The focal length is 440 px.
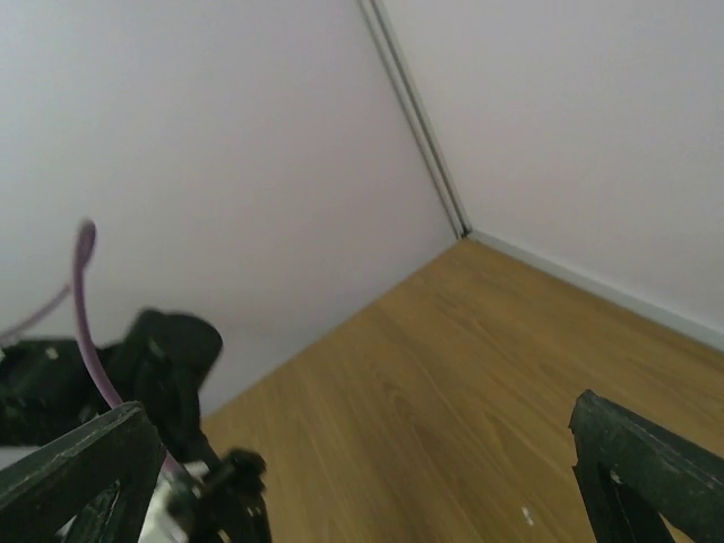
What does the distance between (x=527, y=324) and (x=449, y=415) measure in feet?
0.552

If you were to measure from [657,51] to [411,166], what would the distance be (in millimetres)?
488

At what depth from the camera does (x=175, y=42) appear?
618 mm

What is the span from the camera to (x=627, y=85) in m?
0.397

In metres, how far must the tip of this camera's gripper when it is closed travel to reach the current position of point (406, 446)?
0.472

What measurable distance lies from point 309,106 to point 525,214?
15.11 inches

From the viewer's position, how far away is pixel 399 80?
0.740 meters

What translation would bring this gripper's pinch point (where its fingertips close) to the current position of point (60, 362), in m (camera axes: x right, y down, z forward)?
(-0.235, 0.036, 0.244)

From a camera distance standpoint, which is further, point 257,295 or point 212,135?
point 257,295

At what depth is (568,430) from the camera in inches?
17.95

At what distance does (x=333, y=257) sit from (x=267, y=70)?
1.084 ft

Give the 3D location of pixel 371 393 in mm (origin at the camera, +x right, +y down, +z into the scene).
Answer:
(11, 170, 630)

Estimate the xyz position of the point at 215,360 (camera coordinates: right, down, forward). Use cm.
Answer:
(-11.8, 6.9, 35.1)

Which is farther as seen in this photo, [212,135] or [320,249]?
[320,249]

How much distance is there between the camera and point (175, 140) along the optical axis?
2.172ft

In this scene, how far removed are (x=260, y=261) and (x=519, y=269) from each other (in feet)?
1.423

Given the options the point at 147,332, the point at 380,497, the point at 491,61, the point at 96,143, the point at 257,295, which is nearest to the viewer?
the point at 147,332

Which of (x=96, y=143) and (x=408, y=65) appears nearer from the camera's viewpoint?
(x=96, y=143)

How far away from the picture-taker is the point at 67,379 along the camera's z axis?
0.331 meters

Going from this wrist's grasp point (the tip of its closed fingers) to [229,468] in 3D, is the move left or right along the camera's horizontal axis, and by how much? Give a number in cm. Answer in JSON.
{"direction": "left", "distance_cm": 10.0}

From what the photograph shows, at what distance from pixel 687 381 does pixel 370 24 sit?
649 mm

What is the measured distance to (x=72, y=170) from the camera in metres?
0.623

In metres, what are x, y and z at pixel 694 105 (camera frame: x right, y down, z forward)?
(0.269, -0.136, 0.356)

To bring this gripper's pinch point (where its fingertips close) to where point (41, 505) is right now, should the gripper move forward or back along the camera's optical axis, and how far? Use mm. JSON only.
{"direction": "back", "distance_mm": 29}

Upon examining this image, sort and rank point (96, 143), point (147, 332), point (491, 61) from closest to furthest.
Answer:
point (147, 332) → point (491, 61) → point (96, 143)

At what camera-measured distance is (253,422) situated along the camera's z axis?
27.33 inches

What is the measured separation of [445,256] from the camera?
0.825m
